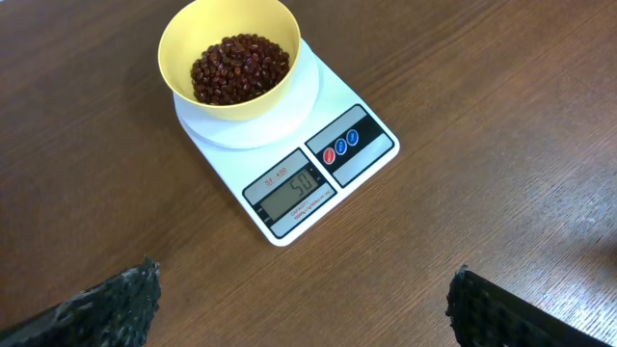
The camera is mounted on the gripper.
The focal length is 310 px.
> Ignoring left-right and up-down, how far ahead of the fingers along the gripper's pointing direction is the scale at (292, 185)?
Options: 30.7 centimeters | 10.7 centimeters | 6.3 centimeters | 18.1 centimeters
18.1 centimeters
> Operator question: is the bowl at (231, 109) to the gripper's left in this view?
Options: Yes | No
Yes
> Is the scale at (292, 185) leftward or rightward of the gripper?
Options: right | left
left
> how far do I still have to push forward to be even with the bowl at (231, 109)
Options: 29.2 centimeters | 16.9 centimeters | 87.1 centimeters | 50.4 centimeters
16.9 centimeters
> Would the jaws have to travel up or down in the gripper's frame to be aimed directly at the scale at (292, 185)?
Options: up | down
down
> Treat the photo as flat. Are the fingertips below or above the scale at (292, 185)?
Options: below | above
below
